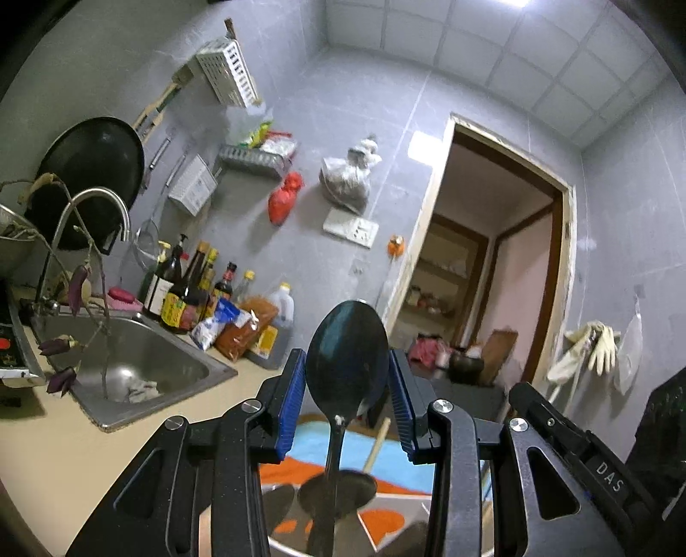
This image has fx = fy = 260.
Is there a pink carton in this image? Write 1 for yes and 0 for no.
0
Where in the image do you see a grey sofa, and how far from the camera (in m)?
I can't see the grey sofa here.
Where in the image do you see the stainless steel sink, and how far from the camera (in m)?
(x=127, y=363), 0.487 m
